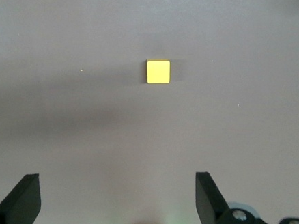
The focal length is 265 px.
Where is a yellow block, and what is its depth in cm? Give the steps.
Position in the image: (159, 71)
Opposite edges: (158, 58), (158, 83)
Size in the image = 83 - 58 = 25 px
True size ≈ 5.5 cm
Depth = focal length * true size / size in the image = 265 * 5.5 / 25 = 58.3 cm
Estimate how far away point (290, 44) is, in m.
0.62
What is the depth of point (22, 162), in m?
0.69
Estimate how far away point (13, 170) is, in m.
0.70
